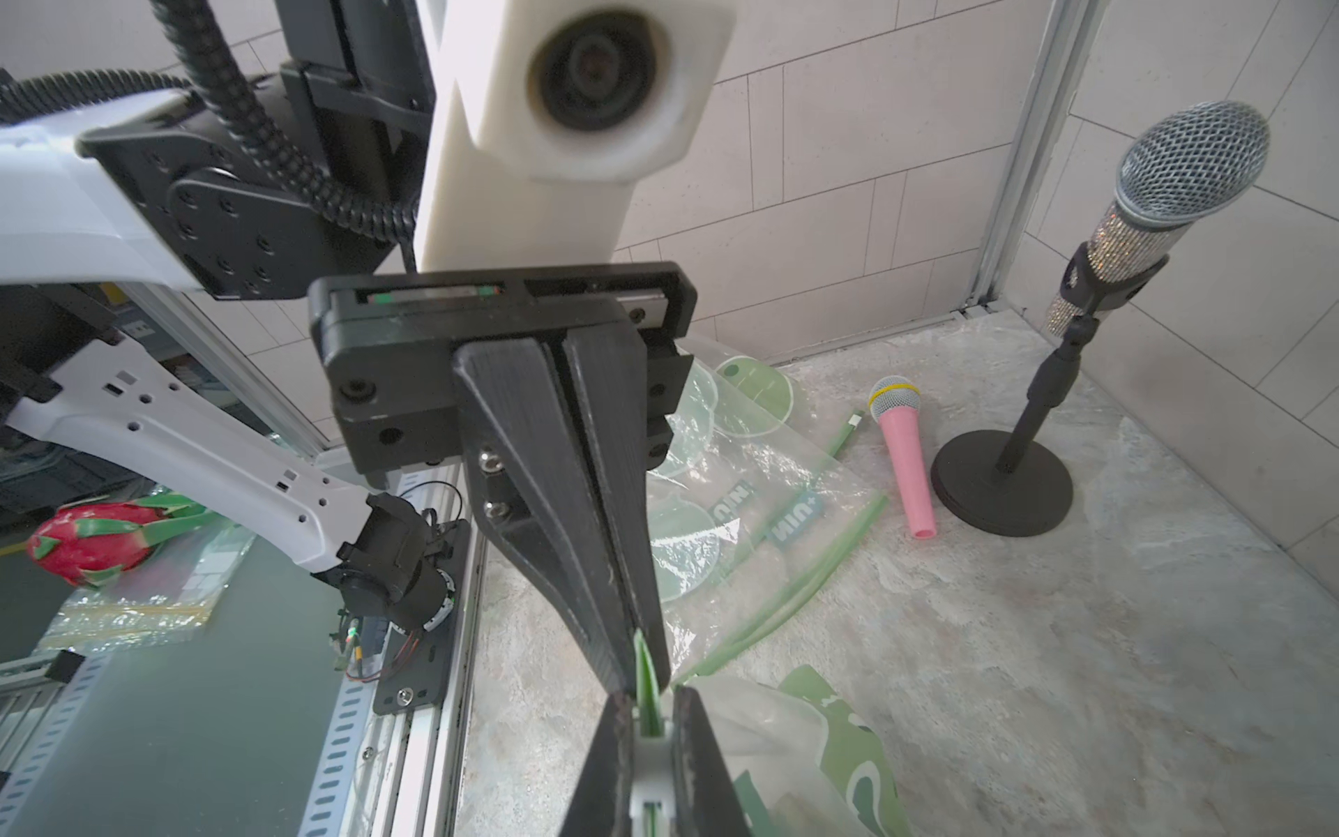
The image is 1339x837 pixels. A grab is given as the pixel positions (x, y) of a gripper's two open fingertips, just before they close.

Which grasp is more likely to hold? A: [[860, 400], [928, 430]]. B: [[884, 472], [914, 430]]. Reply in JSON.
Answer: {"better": "A", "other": "finger_hits_object"}

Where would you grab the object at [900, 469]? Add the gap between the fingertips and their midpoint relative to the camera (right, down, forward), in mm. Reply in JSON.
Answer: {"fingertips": [[876, 459], [927, 461]], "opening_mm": 50, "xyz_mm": [272, 17, 505]}

